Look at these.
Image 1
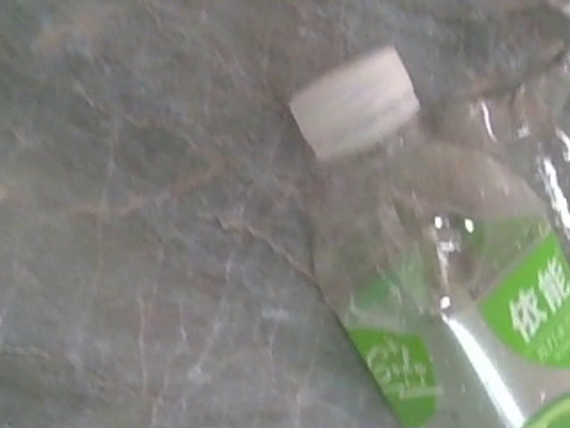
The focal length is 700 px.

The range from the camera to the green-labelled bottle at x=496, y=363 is 18 cm.
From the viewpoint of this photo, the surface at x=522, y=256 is 18 cm away.
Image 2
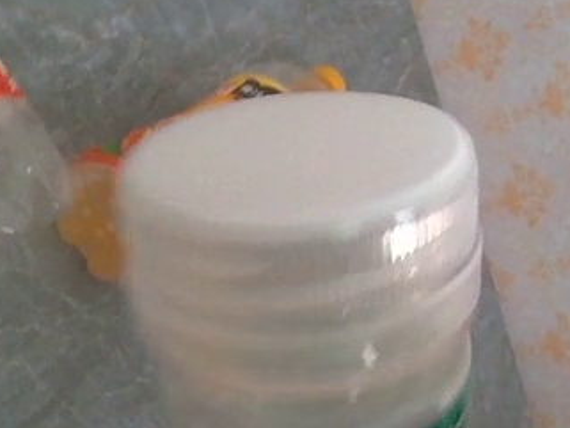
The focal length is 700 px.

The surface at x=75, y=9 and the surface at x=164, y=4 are 6 cm apart.
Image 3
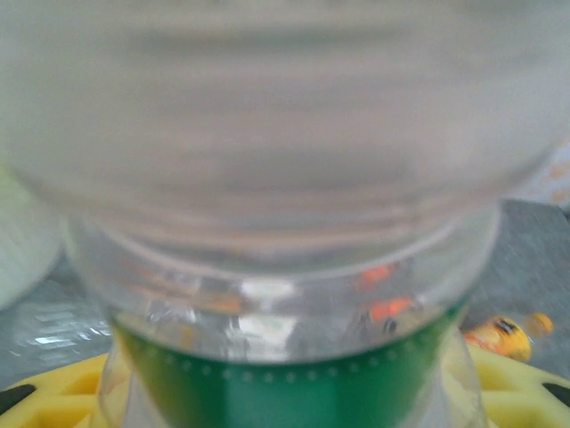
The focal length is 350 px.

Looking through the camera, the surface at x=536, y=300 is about 57 cm away.
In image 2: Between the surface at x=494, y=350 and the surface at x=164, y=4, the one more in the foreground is the surface at x=164, y=4.
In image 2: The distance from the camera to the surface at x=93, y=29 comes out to 37 cm.
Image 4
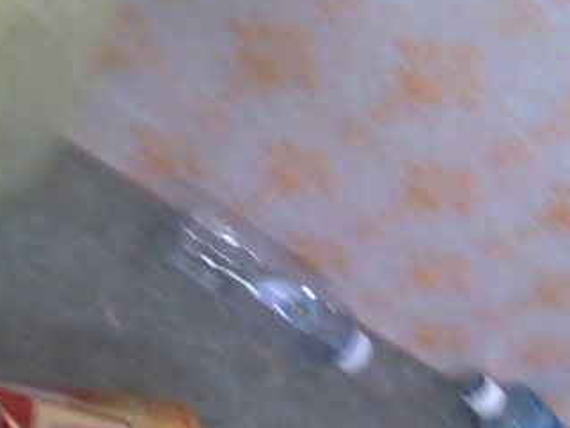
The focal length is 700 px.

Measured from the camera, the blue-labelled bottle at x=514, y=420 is 61 cm away.
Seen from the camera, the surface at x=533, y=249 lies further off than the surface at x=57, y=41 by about 33 cm.
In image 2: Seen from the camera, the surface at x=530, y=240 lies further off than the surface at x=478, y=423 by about 9 cm.
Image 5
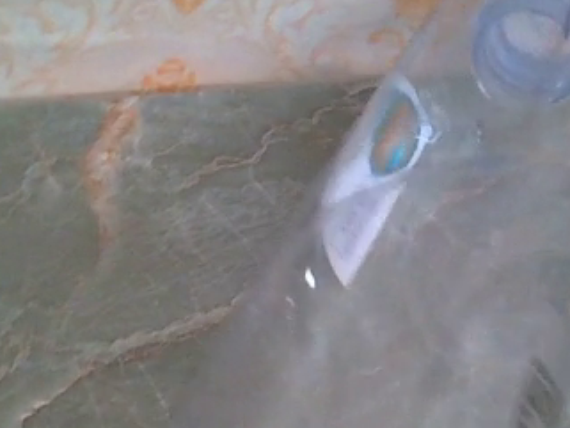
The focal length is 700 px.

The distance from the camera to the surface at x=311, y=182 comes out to 17 cm.
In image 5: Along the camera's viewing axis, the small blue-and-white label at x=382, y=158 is 18 cm out.
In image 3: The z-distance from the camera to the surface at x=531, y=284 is 59 cm.
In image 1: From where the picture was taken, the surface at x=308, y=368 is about 21 cm away.
